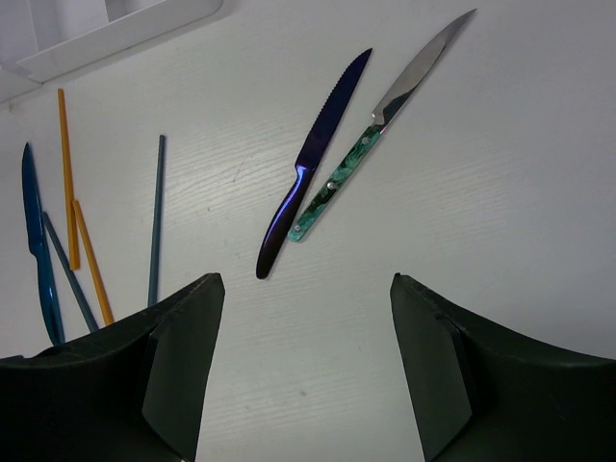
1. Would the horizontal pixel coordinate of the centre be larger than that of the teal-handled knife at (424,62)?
no
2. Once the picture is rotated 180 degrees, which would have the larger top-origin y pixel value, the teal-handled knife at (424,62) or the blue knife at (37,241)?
the teal-handled knife
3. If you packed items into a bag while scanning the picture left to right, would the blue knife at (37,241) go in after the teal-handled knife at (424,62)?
no
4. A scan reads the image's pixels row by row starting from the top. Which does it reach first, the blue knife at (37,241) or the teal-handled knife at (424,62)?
the teal-handled knife
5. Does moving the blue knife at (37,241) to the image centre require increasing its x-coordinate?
yes
